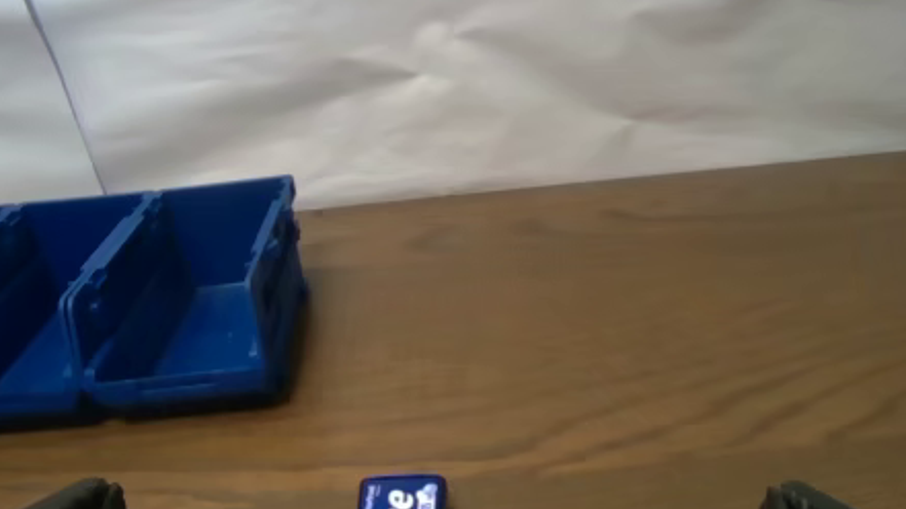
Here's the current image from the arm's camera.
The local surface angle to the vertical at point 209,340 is 89°.
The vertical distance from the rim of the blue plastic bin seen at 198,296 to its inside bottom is 7.9 cm.
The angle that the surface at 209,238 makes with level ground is 88°.
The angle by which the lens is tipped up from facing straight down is 62°.
